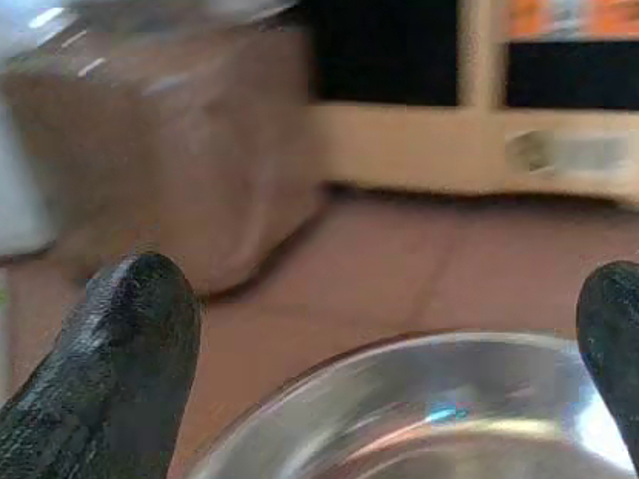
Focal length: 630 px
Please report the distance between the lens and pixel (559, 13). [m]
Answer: 0.262 m
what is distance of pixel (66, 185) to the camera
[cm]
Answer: 27.8 cm
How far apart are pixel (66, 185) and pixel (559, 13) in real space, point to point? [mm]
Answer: 223 mm
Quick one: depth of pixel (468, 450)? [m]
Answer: 0.186 m
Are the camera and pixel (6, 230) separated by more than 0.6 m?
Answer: No
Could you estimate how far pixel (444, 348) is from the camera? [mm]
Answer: 188 mm
